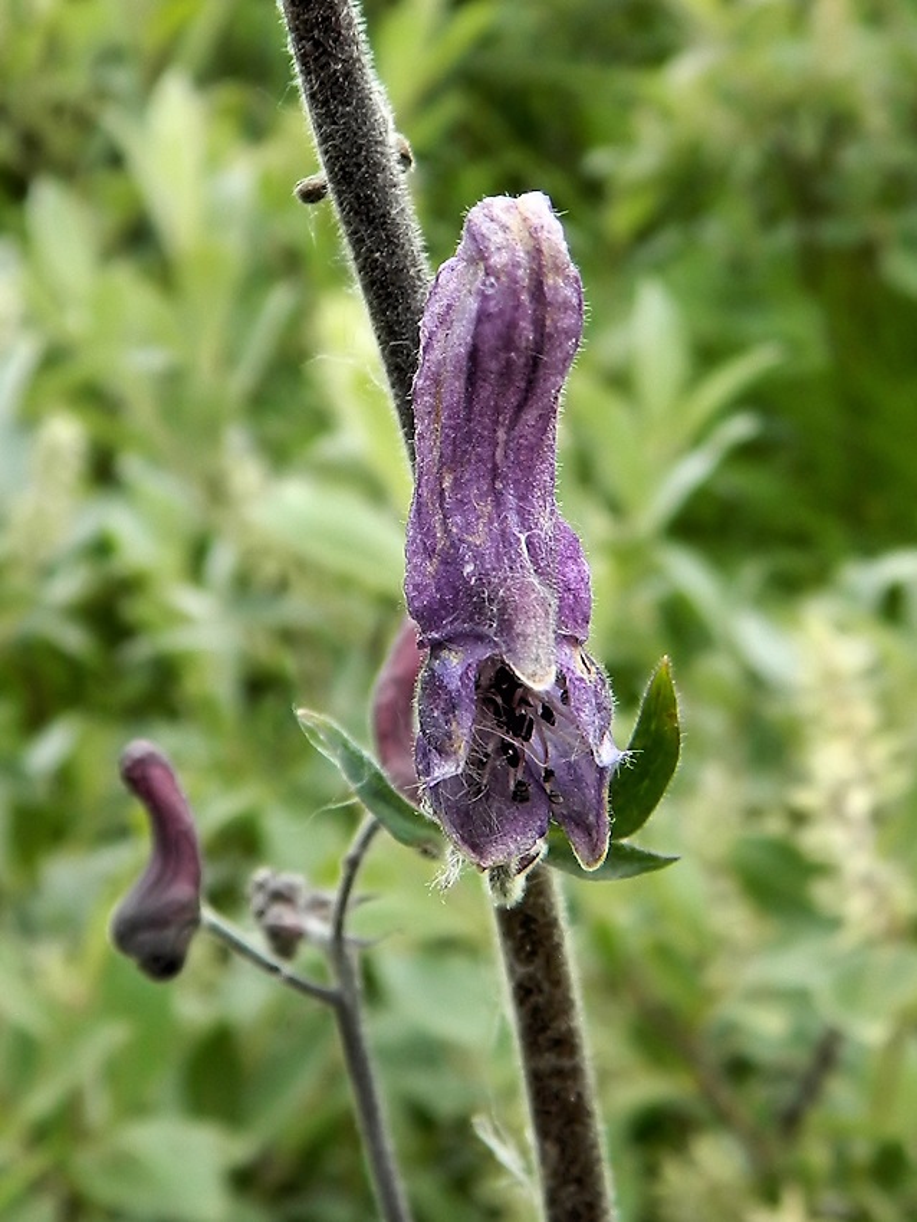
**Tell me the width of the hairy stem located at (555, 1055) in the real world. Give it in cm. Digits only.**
0.2

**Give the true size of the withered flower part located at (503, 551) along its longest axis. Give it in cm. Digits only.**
2.2

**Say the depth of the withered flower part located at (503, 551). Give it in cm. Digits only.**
8.4

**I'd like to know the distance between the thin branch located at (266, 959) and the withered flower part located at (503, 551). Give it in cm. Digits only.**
2.6

